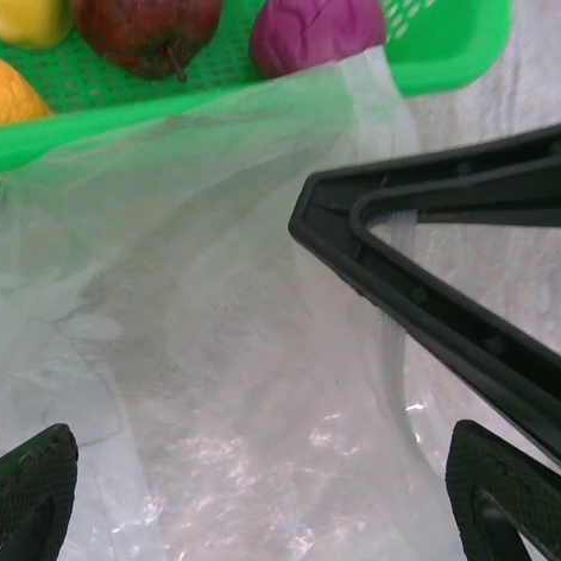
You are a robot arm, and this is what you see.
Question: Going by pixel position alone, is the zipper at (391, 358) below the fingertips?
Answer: No.

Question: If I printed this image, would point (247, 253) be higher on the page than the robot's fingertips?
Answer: Yes.

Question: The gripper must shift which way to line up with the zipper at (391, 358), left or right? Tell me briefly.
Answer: Hmm, right.

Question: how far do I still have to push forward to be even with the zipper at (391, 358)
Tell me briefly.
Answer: 15.7 cm or so.

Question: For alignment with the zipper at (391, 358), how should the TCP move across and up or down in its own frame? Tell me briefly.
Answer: The gripper should go 7.8 cm right and 9.2 cm down.

